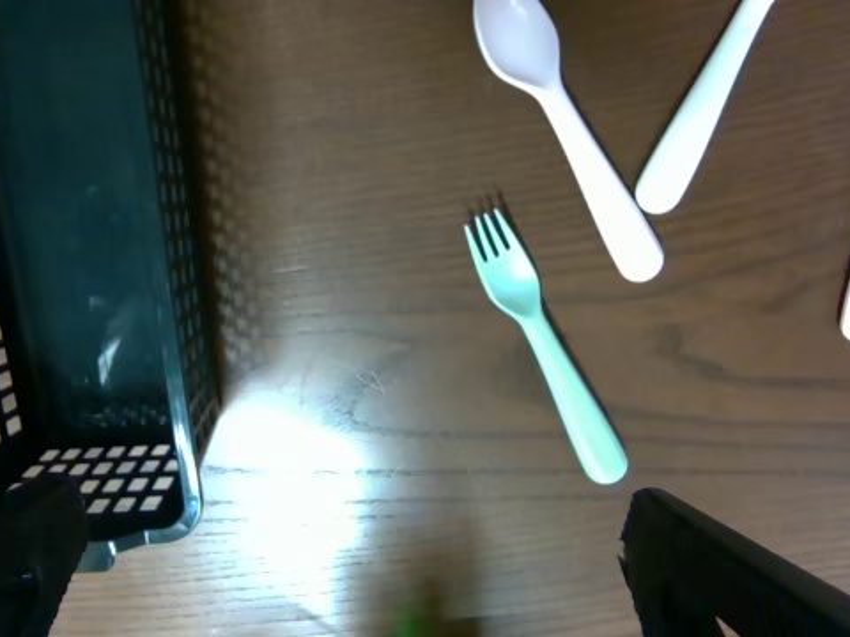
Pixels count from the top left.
Query: How far is the fingertip position from the white spoon at x=517, y=36?
Result: Around 24.3 centimetres.
Query: Where does the fork at x=505, y=268 sit laterally compared with the fingertips?
Result: Right by 7.6 centimetres.
Query: How far is the fork at x=505, y=268 beyond where the jaws currently end, along the gripper axis?
Result: Around 19.6 centimetres.
